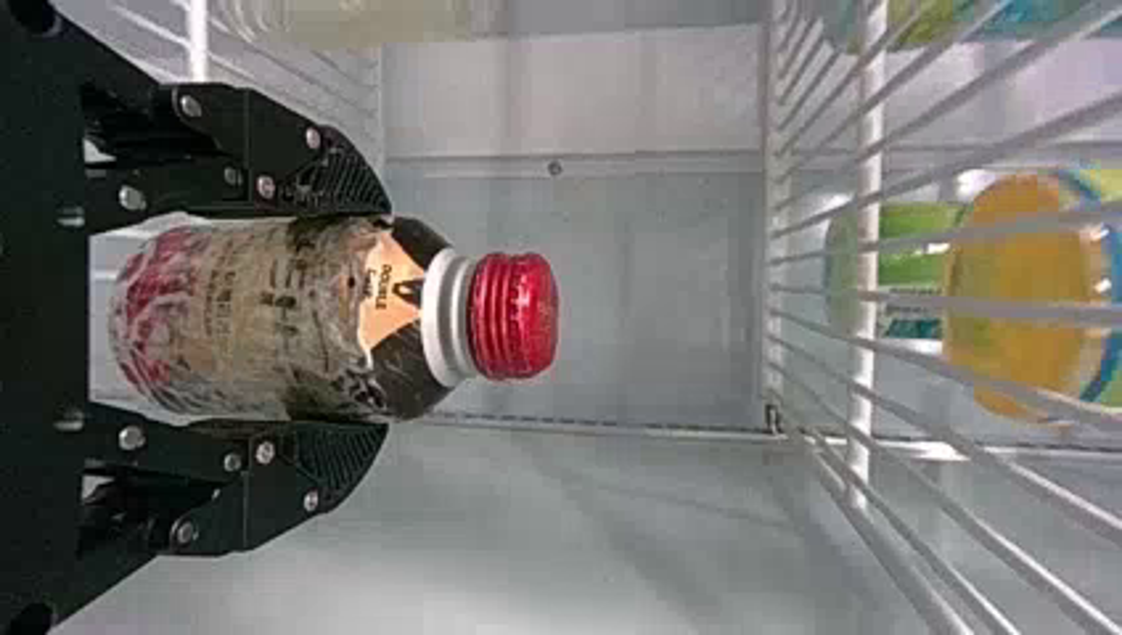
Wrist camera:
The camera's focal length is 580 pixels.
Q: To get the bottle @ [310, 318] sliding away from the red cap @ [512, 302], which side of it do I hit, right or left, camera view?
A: Right
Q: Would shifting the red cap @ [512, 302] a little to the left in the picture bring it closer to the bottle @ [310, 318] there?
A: Yes
